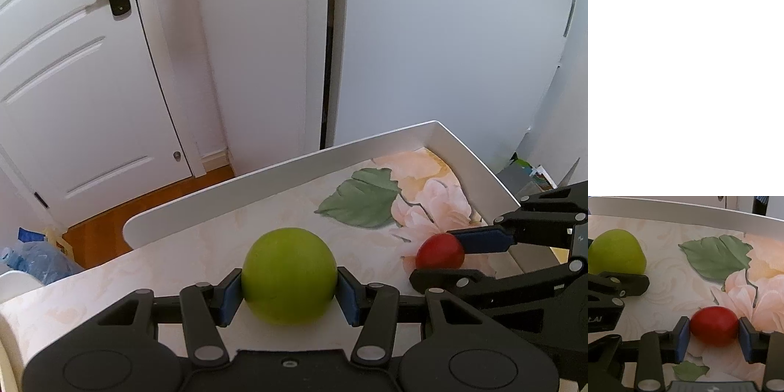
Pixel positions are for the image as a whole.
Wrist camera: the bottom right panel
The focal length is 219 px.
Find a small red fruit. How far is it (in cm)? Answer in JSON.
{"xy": [714, 326], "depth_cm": 12.9}
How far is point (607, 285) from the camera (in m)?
0.121
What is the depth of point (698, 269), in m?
0.200
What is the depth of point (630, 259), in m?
0.160
